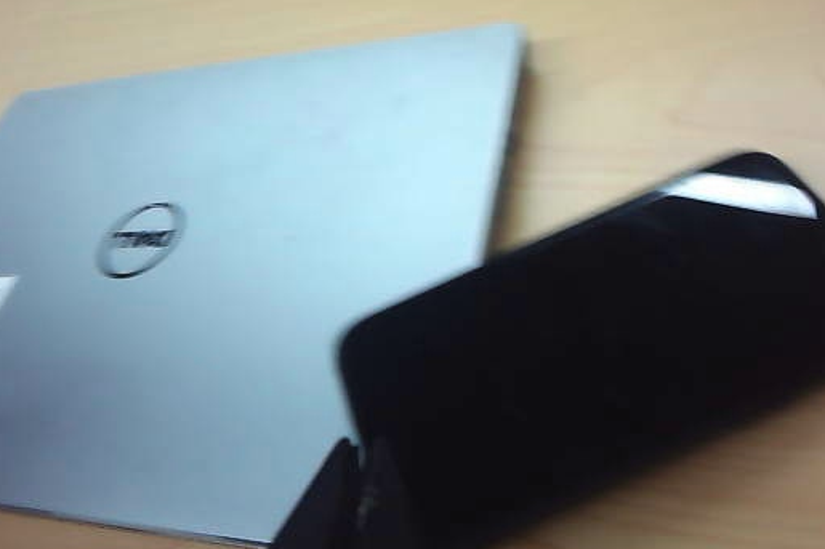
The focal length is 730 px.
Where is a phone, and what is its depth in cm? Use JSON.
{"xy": [633, 349], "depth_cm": 21.7}
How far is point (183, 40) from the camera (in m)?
0.469
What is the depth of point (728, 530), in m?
0.199
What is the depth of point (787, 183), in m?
0.240
